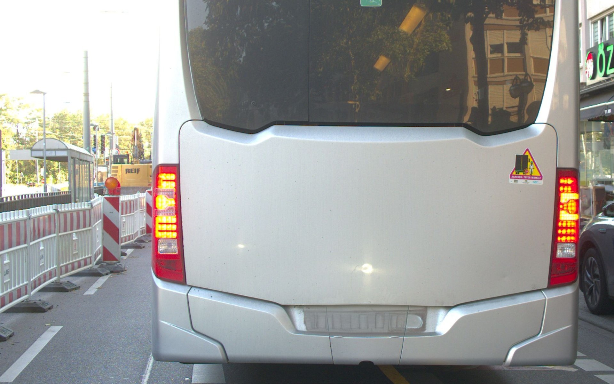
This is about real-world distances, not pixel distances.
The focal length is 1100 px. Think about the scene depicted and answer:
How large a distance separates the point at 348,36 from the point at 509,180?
4.02 ft

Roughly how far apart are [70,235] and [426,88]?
30.4 ft

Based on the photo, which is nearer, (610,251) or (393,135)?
(393,135)

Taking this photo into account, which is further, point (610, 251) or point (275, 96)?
point (610, 251)

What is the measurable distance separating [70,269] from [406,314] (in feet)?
29.6

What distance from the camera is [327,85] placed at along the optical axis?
244 inches

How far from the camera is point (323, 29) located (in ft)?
20.5

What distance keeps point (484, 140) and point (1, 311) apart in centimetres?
587

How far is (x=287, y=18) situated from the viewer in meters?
6.19

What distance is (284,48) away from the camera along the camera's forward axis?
6.23 meters

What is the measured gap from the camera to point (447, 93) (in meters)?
6.17

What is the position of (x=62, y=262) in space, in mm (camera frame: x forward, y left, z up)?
(14124, 3121, -948)

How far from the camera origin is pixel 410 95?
6.14 metres

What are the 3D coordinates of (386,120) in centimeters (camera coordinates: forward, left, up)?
(632, -47, 38)

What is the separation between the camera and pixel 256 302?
623 centimetres

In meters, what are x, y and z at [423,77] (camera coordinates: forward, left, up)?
(6.19, -0.67, 0.62)

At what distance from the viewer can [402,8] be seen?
6.19 m

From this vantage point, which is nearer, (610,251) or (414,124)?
(414,124)

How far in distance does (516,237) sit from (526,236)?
0.20 ft

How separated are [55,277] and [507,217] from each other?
8.58 meters

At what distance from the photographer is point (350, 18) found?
618 cm
